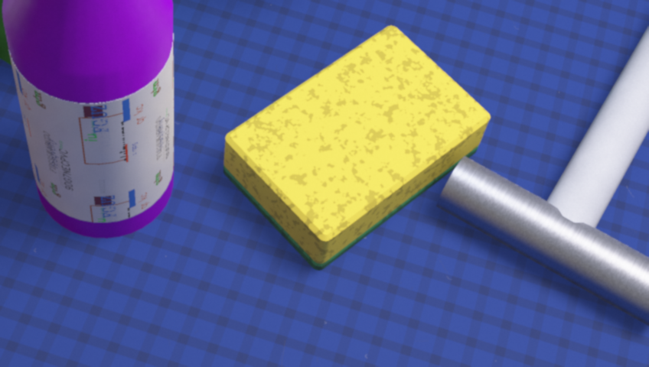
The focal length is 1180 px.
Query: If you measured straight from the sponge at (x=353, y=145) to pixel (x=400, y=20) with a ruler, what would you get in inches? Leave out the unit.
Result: 4.2
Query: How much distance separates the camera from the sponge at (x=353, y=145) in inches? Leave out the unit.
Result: 20.8
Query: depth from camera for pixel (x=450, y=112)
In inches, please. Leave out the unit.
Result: 21.4
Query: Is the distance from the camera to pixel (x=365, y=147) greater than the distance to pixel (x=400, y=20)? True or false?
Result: false
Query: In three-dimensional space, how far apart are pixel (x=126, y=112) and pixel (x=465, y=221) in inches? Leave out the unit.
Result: 6.8
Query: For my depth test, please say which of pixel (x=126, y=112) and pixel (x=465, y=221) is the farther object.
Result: pixel (x=465, y=221)
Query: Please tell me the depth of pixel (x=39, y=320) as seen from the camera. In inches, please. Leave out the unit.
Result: 19.9
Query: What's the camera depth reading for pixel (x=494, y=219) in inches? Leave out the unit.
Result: 20.9
